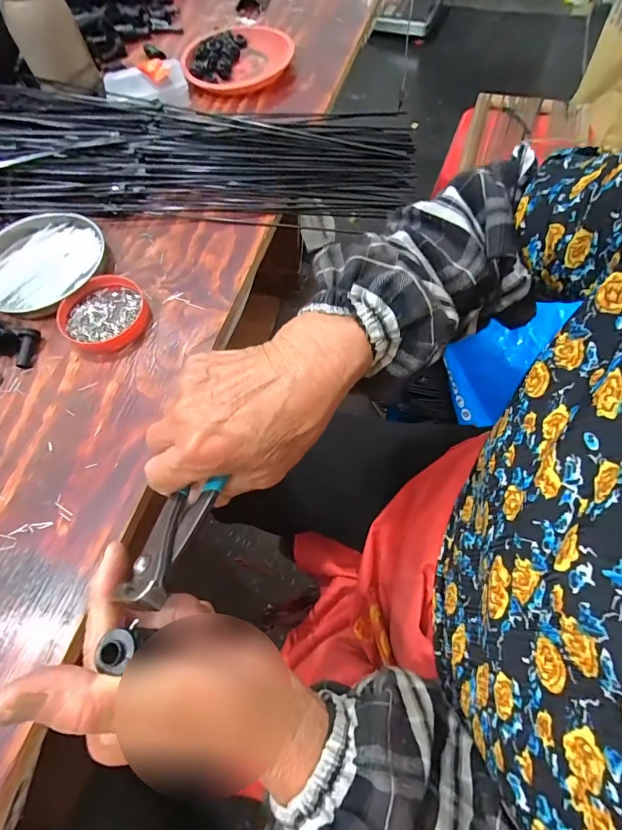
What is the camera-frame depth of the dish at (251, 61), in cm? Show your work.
Opposite edges: (184, 76), (294, 45)
Real size across the line of sight ≈ 15.9 cm
Size in the image = sqrt((294 - 184)^2 + (76 - 45)^2) = 114 px
Focal length ≈ 410 px
Depth = focal length * real size / size in the image = 410 * 15.9 / 114 = 57.2 cm
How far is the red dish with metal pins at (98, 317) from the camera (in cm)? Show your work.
Opposite edges: (71, 342), (140, 289)
Real size across the line of sight ≈ 8.3 cm
Size in the image = sqrt((140 - 71)^2 + (342 - 289)^2) = 87 px
Depth = focal length * real size / size in the image = 410 * 8.3 / 87 = 39.1 cm
